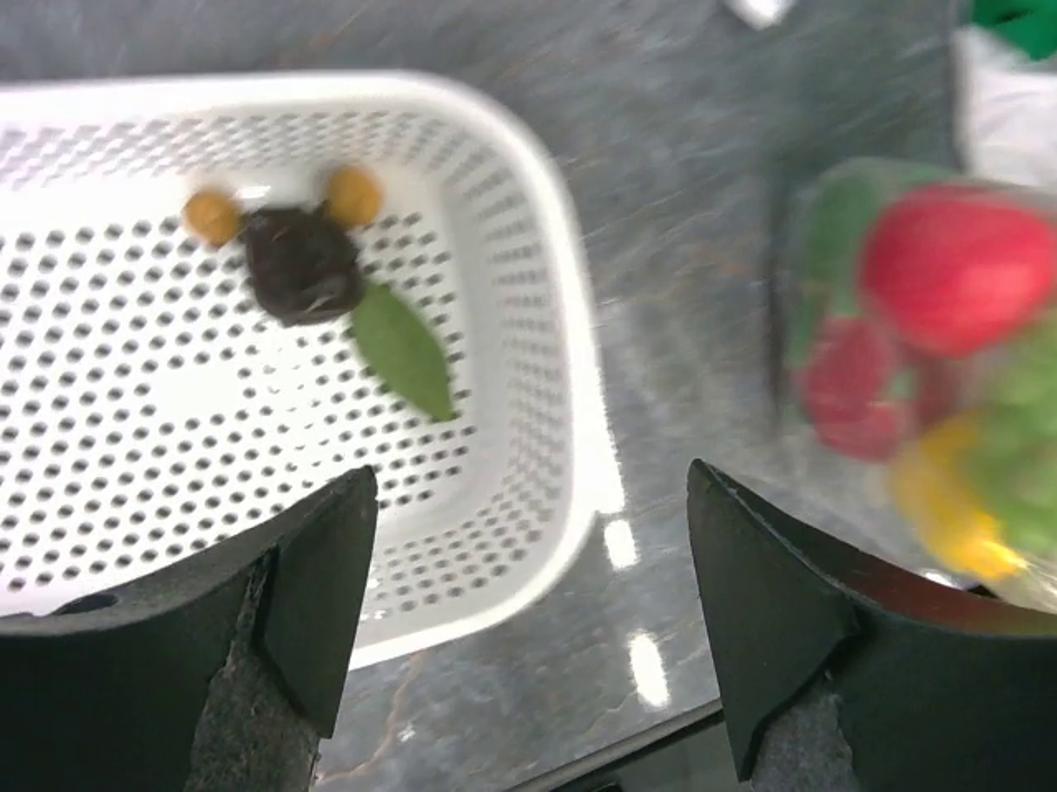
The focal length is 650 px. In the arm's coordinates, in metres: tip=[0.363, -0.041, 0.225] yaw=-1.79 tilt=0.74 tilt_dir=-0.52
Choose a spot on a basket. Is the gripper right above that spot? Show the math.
Basket: at (167, 419)
Going straight down, the gripper lands at: (436, 368)
Error right in the image ~ -0.134 m
Error up in the image ~ -0.020 m
Image right, in the arm's axes = (cos(yaw), sin(yaw)) = (cos(-1.79), sin(-1.79)) = (-0.217, -0.976)
Image up, in the arm's axes = (-sin(yaw), cos(yaw)) = (0.976, -0.217)
Move = error right * image right + error up * image up = -0.134 * (-0.217, -0.976) + (-0.020) * (0.976, -0.217) = (0.010, 0.135) m
New position = tip + move = (0.363, -0.041) + (0.010, 0.135) = (0.373, 0.094) m
Length of the move = sqrt(0.010**2 + 0.135**2) = 0.135 m
Lined up (within 0.02 m)? 0.135 >= 0.02, so no
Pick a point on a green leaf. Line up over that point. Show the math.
Green leaf: at (398, 345)
Going straight down, the gripper lands at: (436, 368)
Error right in the image ~ -0.019 m
Error up in the image ~ 0.013 m
Image right, in the arm's axes = (cos(yaw), sin(yaw)) = (cos(-1.79), sin(-1.79)) = (-0.217, -0.976)
Image up, in the arm's axes = (-sin(yaw), cos(yaw)) = (0.976, -0.217)
Move = error right * image right + error up * image up = -0.019 * (-0.217, -0.976) + 0.013 * (0.976, -0.217) = (0.017, 0.016) m
New position = tip + move = (0.363, -0.041) + (0.017, 0.016) = (0.380, -0.025) m
Length of the move = sqrt(0.017**2 + 0.016**2) = 0.023 m
Already lined up (within 0.02 m)? 0.023 >= 0.02, so no
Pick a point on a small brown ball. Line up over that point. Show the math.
Small brown ball: at (354, 190)
Going straight down, the gripper lands at: (436, 368)
Error right in the image ~ -0.038 m
Error up in the image ~ 0.089 m
Image right, in the arm's axes = (cos(yaw), sin(yaw)) = (cos(-1.79), sin(-1.79)) = (-0.217, -0.976)
Image up, in the arm's axes = (-sin(yaw), cos(yaw)) = (0.976, -0.217)
Move = error right * image right + error up * image up = -0.038 * (-0.217, -0.976) + 0.089 * (0.976, -0.217) = (0.095, 0.018) m
New position = tip + move = (0.363, -0.041) + (0.095, 0.018) = (0.458, -0.023) m
Length of the move = sqrt(0.095**2 + 0.018**2) = 0.097 m
Already lined up (within 0.02 m)? 0.097 >= 0.02, so no
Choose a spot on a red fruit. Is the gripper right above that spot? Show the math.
Red fruit: at (955, 271)
Going straight down, the gripper lands at: (436, 368)
Error right in the image ~ 0.201 m
Error up in the image ~ 0.048 m
Image right, in the arm's axes = (cos(yaw), sin(yaw)) = (cos(-1.79), sin(-1.79)) = (-0.217, -0.976)
Image up, in the arm's axes = (-sin(yaw), cos(yaw)) = (0.976, -0.217)
Move = error right * image right + error up * image up = 0.201 * (-0.217, -0.976) + 0.048 * (0.976, -0.217) = (0.003, -0.207) m
New position = tip + move = (0.363, -0.041) + (0.003, -0.207) = (0.366, -0.248) m
Length of the move = sqrt(0.003**2 + (-0.207)**2) = 0.207 m
Lined up (within 0.02 m)? 0.207 >= 0.02, so no
